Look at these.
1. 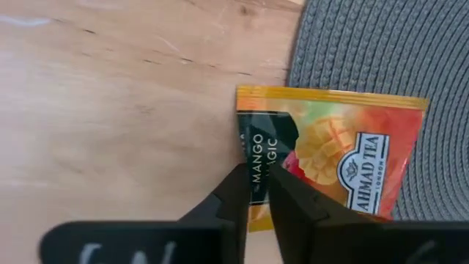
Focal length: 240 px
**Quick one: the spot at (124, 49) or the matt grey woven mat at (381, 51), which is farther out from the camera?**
The matt grey woven mat at (381, 51).

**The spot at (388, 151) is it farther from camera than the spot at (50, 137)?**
Yep.

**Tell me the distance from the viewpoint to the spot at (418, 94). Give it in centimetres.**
Approximately 12.3 cm.

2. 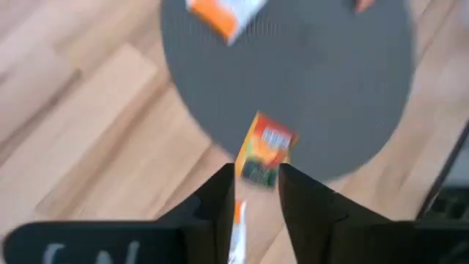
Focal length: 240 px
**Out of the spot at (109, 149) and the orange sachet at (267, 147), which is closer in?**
The spot at (109, 149).

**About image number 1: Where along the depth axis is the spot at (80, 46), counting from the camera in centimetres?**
Approximately 8.2 cm.

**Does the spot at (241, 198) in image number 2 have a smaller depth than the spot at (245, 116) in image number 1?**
Nope.

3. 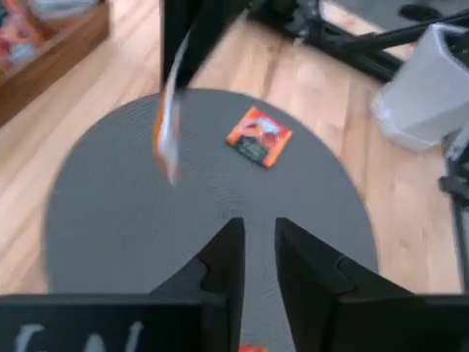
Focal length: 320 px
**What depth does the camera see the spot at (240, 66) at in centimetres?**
Approximately 48.1 cm.

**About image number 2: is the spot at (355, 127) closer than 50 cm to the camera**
Yep.

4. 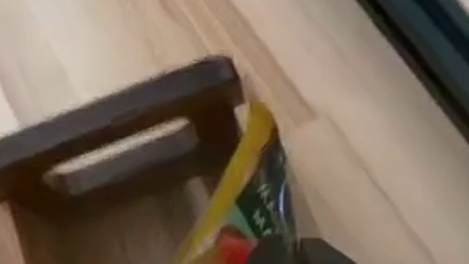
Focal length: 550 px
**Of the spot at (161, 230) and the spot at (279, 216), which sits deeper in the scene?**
The spot at (161, 230).

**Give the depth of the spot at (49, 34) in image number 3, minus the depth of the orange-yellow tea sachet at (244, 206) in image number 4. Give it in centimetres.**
22.9 cm.

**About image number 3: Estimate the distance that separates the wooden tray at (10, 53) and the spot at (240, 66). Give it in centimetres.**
Approximately 29.1 cm.

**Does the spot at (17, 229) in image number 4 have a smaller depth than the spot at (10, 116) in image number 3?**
Yep.

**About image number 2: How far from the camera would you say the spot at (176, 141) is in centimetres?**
Approximately 25.3 cm.

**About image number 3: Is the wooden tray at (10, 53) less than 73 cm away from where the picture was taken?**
Yep.

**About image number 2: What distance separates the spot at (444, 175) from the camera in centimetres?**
Approximately 38.7 cm.

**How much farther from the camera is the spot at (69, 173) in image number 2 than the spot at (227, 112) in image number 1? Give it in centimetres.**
12.4 cm.

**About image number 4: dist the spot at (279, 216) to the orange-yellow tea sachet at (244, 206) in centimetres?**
Approximately 1.1 cm.

